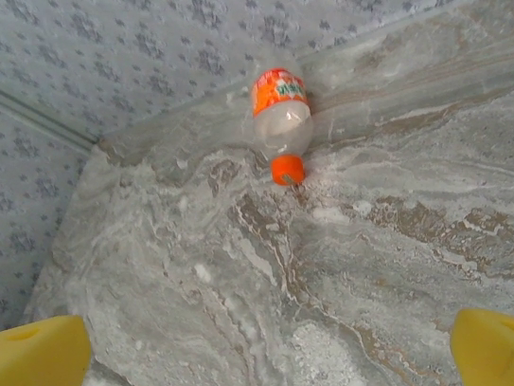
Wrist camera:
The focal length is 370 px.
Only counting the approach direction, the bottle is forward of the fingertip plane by 287 mm.
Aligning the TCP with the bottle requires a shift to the right.
